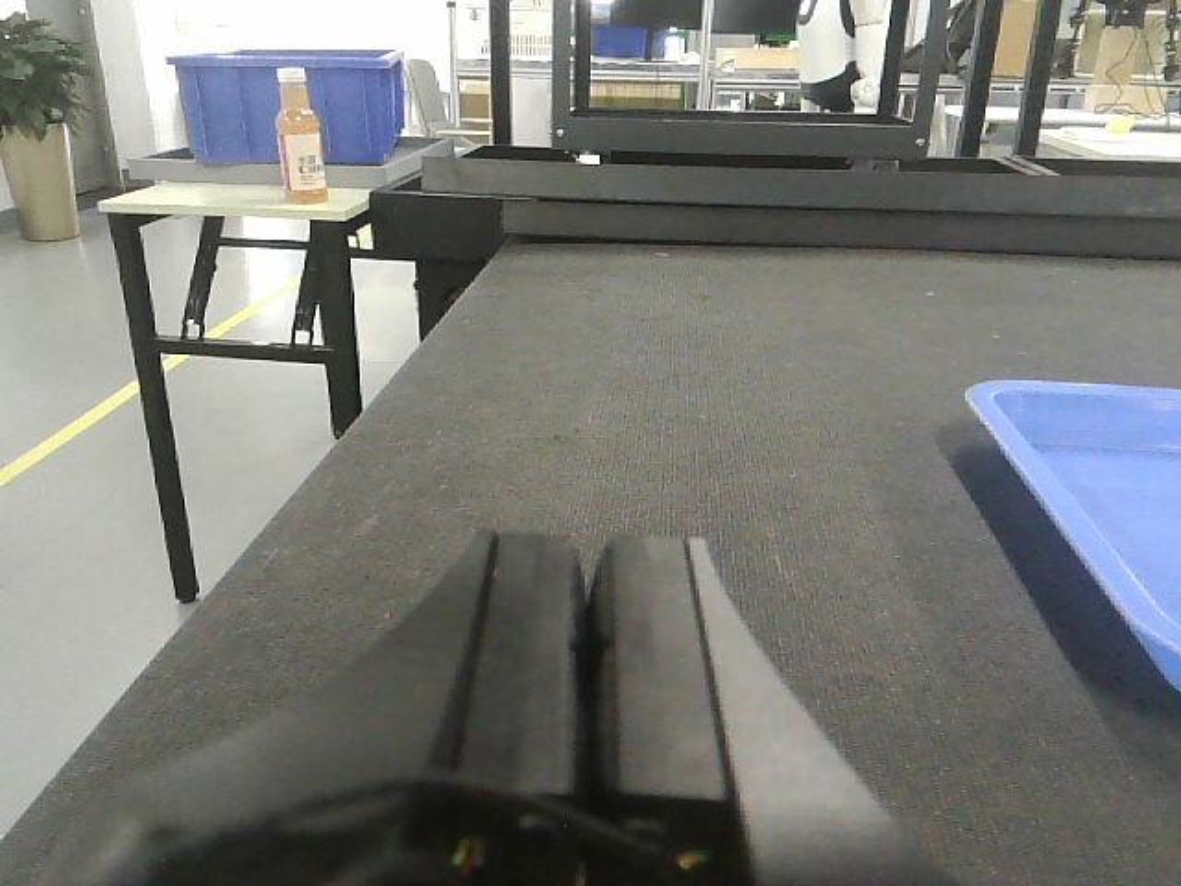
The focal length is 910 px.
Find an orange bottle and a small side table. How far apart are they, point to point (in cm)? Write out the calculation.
Orange bottle: at (299, 135), depth ≈ 127.7 cm
Small side table: at (229, 205), depth ≈ 134.9 cm
Difference in the image plane ≈ 14.9 cm
Depth difference = 134.9 - 127.7 = 7.2 cm
Total distance = sqrt(difference in the image plane^2 + depth difference^2) = sqrt(14.9^2 + 7.2^2) = 16.5 cm
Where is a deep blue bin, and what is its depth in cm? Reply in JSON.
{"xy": [229, 107], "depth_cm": 140.3}
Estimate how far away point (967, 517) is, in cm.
42.5
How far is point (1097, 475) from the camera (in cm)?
46.4
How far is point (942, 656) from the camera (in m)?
0.328
